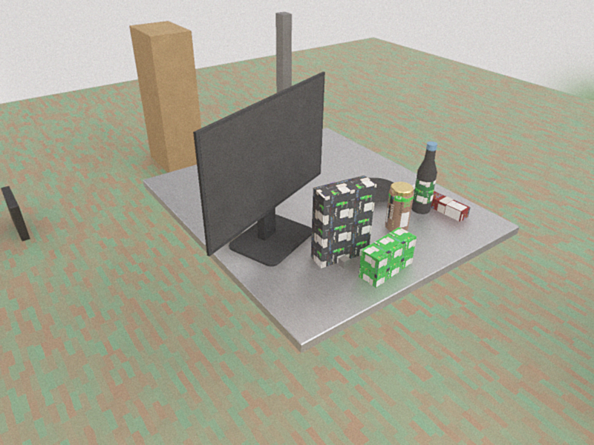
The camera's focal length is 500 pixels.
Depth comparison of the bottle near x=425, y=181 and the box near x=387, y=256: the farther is the bottle.
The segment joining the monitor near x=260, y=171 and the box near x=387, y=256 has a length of 0.39 m.
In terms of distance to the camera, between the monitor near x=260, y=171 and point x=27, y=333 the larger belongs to point x=27, y=333.
